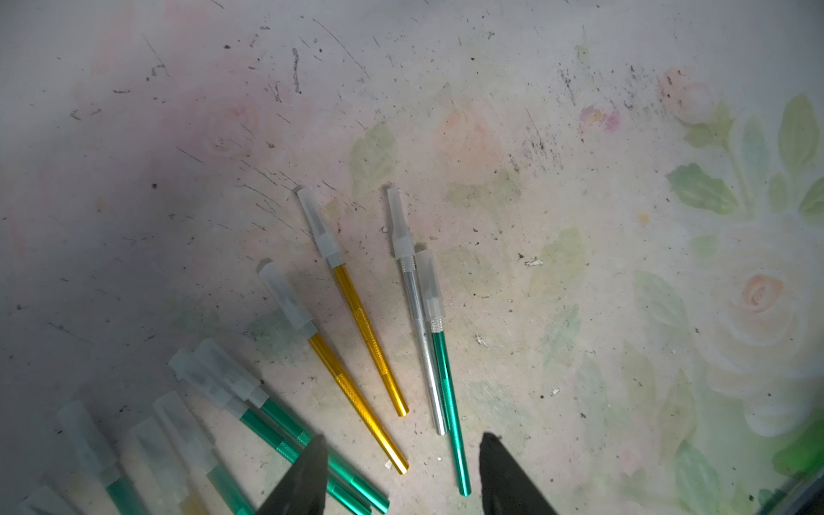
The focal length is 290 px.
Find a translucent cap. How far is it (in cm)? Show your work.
Position in the image: (324, 237)
Opposite edges: (302, 186), (336, 266)
Span in pixels = sqrt((336 - 302)^2 + (266 - 186)^2) = 87 px
Real span: about 4.8 cm
Depth = focal length * real span / span in pixels = 290 * 4.8 / 87 = 16.0 cm
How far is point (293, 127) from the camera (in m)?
0.179
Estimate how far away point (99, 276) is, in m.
0.168
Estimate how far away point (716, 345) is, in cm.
18.9
